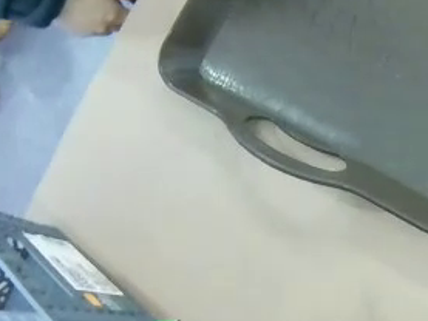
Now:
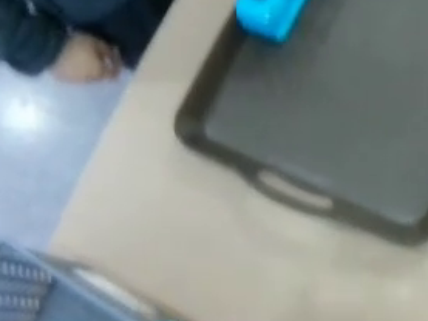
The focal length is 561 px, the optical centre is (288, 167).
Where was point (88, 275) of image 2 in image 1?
[45, 243]
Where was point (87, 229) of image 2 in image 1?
[67, 188]
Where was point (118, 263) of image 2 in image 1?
[93, 231]
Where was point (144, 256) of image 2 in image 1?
[120, 225]
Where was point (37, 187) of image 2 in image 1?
hidden
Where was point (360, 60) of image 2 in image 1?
out of view
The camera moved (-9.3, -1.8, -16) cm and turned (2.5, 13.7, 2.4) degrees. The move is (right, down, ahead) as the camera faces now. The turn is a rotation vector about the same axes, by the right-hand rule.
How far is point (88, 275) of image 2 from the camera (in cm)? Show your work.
Match in image 1: (45, 243)
Lens distortion: too large to triangulate
Depth ≈ 53.9 cm
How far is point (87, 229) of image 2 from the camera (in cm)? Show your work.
Match in image 1: (67, 188)
Lens distortion: too large to triangulate
Depth ≈ 59.1 cm
